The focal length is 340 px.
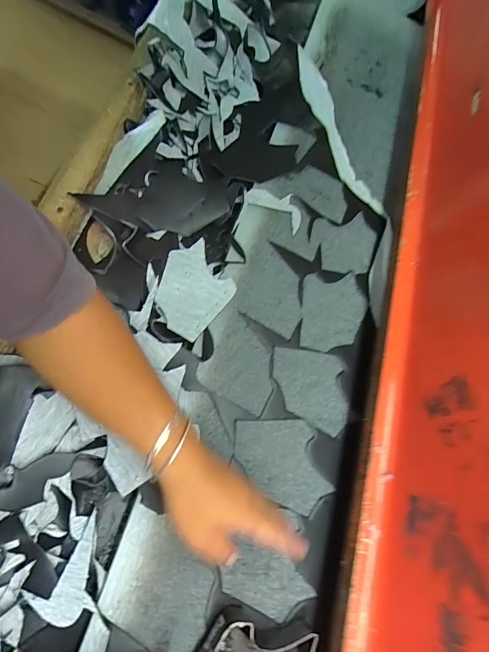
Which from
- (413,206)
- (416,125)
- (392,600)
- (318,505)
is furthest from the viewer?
(416,125)

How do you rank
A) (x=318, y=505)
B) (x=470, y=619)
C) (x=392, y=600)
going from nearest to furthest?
(x=470, y=619)
(x=392, y=600)
(x=318, y=505)

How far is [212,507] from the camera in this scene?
295mm

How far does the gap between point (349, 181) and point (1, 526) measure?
0.64 metres

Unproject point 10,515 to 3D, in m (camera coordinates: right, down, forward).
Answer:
(-0.231, 0.187, 0.333)

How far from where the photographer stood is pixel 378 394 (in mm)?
406

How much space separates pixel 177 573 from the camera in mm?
353

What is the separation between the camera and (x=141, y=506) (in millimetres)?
357

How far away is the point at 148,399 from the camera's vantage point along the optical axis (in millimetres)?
312

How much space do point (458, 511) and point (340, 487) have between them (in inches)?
6.30

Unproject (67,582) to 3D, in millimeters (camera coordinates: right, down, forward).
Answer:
(-176, 255, 336)

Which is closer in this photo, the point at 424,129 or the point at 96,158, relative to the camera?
the point at 96,158

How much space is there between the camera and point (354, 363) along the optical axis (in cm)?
47.8

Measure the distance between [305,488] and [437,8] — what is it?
94.4 cm

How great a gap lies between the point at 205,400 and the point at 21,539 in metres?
0.22

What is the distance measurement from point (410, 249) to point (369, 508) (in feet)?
1.10

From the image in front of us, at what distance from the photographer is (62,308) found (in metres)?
0.29

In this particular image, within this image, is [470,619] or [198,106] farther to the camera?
[198,106]

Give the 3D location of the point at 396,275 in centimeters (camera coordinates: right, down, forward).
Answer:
(21.1, -7.0, 47.0)

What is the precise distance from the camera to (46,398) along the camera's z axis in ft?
1.19

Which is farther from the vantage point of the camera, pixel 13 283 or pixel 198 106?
pixel 198 106

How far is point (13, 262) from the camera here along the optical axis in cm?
26.3

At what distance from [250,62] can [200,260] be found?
12.88 inches
